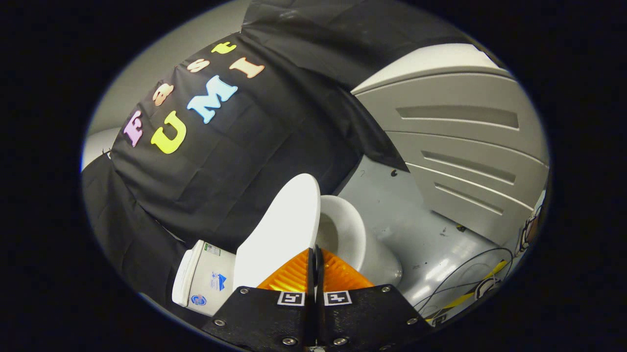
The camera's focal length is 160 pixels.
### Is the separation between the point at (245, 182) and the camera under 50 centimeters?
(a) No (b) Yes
(a)

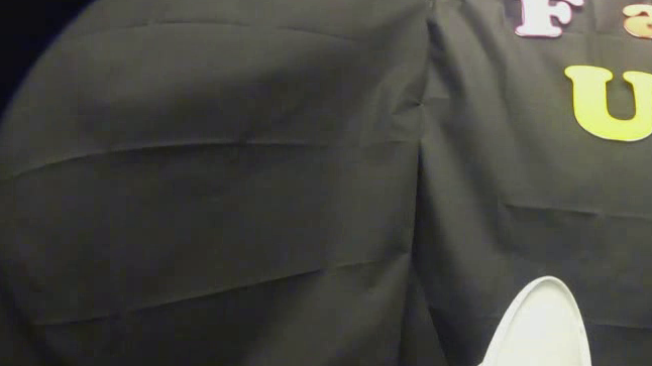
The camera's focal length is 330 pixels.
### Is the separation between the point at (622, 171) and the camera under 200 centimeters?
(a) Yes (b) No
(a)

